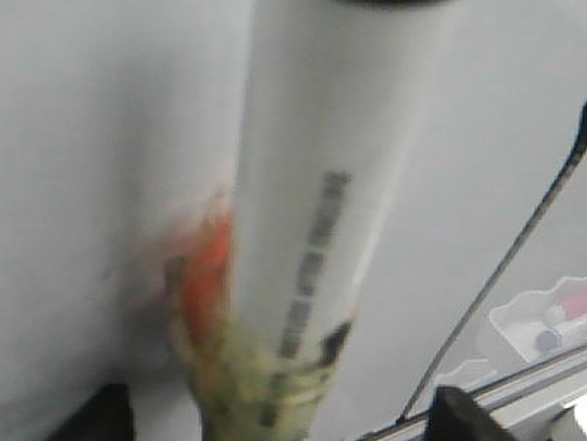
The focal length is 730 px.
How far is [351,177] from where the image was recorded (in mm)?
76

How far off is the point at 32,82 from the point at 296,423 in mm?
54

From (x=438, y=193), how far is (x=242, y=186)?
0.058 meters

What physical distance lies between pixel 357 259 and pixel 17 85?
43 millimetres

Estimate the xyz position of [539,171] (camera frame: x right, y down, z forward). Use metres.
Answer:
(0.047, -0.009, 0.141)

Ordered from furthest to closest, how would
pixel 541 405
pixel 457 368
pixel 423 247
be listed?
pixel 541 405 > pixel 457 368 > pixel 423 247

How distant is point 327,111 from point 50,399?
0.246ft

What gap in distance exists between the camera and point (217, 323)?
0.305 feet

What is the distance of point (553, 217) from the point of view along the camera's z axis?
16.4cm

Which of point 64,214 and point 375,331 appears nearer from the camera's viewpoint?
point 64,214

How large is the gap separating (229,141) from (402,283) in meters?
0.072

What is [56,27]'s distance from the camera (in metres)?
0.067

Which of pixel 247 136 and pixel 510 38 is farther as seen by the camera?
pixel 510 38

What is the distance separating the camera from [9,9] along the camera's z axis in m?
0.063

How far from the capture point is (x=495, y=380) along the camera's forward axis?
0.262m

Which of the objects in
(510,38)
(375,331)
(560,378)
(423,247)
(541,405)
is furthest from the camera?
(541,405)

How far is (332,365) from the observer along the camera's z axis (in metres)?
0.093

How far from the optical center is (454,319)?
187 mm

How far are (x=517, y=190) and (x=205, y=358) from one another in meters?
0.076

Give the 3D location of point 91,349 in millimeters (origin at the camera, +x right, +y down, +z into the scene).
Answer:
(-30, 19, 110)

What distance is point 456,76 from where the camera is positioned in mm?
103

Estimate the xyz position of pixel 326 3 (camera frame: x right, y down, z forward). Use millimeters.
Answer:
(3, -18, 60)

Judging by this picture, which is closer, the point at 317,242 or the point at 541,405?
the point at 317,242
